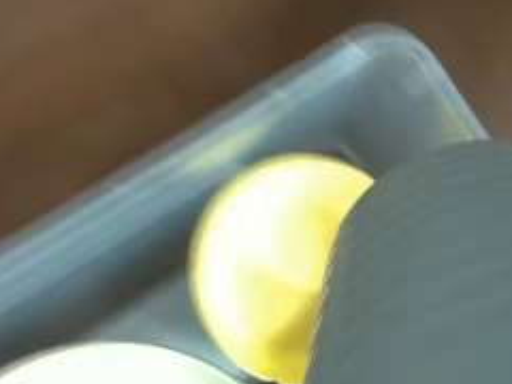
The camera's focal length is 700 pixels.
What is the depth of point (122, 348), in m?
0.340
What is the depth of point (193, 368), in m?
0.347
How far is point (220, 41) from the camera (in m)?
0.456
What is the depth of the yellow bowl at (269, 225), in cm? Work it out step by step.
Actual size ≈ 11.3 cm
Opposite edges: (231, 358), (301, 155)
Size in the image = √((301 - 231)² + (358 - 155)²) = 215 px
Depth = focal length × actual size / size in the image = 700 × 11.3 / 215 = 36.8 cm
